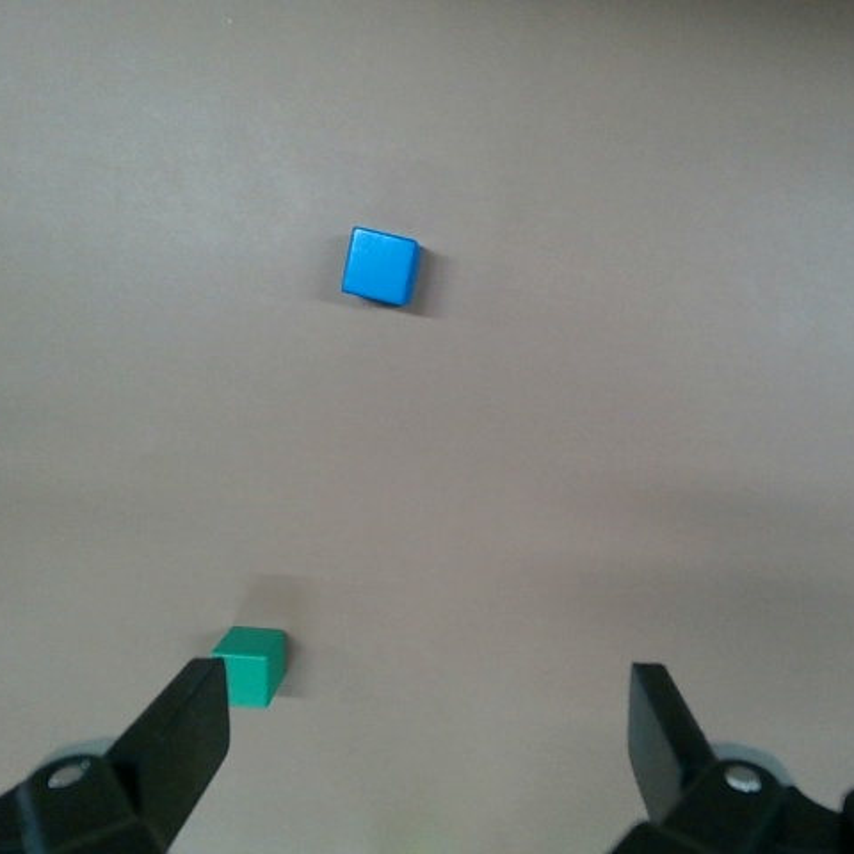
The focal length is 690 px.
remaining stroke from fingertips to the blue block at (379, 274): 37.4 cm
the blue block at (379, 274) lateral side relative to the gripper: left
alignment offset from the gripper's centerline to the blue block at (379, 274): left: 6.2 cm / up: 13.4 cm
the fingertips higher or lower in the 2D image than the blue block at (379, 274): lower
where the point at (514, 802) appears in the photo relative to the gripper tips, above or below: below
